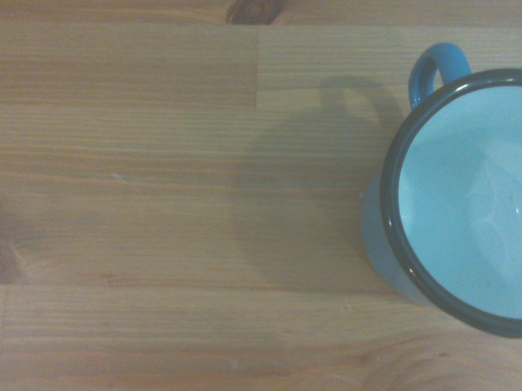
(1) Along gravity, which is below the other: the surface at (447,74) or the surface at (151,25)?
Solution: the surface at (151,25)
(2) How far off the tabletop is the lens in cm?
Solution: 24.1 cm
